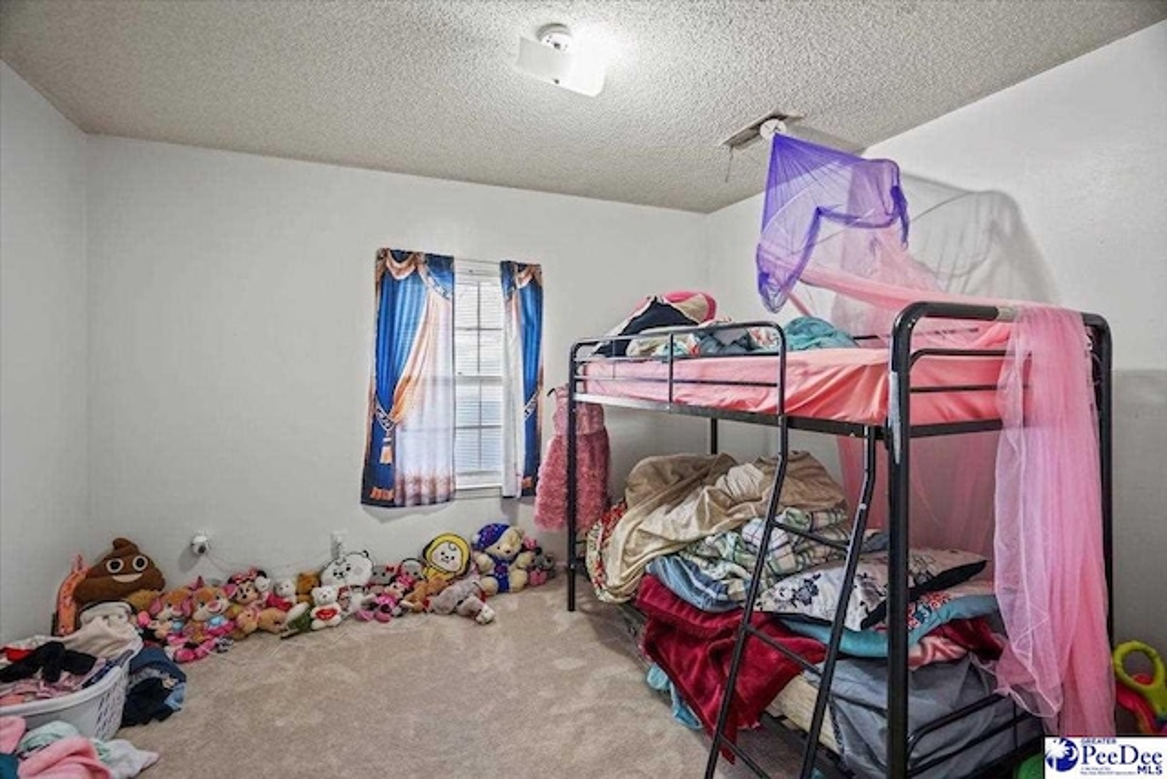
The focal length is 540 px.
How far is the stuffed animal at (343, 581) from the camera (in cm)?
312.1
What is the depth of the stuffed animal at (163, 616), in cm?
268.9
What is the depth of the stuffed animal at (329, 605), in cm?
289.5
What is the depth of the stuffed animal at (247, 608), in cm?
285.4
